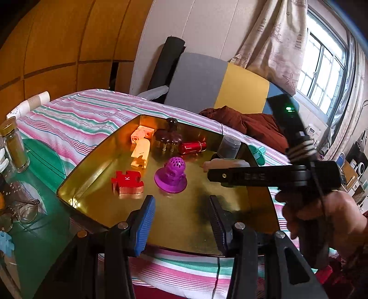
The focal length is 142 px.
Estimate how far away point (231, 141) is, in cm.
27.5
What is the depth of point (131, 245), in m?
0.06
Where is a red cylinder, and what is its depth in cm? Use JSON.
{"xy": [192, 147], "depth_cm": 30.5}
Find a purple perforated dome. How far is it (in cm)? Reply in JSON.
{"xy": [171, 175], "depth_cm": 21.2}
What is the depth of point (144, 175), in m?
0.23
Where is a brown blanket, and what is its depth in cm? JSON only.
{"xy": [241, 122], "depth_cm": 55.8}
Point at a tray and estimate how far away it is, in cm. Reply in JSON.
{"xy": [92, 184], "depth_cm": 18.5}
